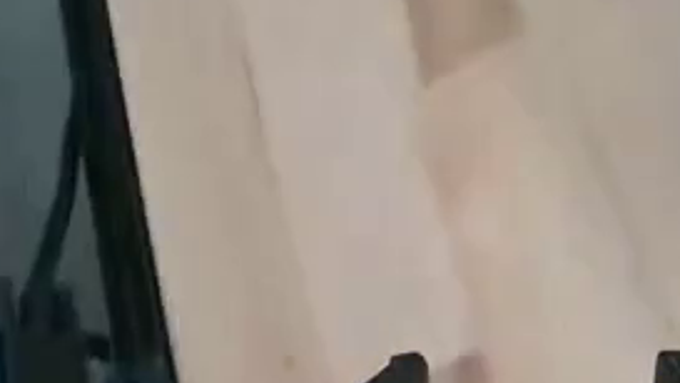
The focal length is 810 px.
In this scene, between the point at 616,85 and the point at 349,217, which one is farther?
the point at 349,217

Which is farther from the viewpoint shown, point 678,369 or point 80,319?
point 80,319

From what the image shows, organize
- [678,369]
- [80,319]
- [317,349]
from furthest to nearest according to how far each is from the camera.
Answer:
[80,319] > [317,349] > [678,369]

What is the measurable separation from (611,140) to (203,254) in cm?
12.6

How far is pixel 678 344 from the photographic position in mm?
160

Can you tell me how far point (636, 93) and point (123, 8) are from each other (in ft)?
0.609

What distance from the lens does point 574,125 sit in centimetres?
18.6

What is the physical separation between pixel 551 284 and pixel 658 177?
0.034m

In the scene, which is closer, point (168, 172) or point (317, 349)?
point (317, 349)

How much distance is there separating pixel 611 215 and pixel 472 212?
0.116ft

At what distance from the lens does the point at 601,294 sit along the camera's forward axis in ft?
0.565

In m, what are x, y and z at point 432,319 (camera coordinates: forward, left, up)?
(0.196, -0.023, -0.032)

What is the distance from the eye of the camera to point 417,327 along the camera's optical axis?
198mm

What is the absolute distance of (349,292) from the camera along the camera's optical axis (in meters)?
0.213

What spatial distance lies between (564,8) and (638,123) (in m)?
0.036

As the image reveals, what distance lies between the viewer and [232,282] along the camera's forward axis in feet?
0.780

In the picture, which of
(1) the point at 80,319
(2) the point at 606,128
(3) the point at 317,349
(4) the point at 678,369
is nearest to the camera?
(4) the point at 678,369

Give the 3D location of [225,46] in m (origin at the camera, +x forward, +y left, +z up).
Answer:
(0.261, 0.034, 0.044)

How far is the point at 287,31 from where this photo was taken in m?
0.247

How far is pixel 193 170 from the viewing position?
25.8cm

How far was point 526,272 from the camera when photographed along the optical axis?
18.4 centimetres

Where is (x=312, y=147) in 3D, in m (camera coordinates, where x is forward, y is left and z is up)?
(0.231, 0.007, 0.012)
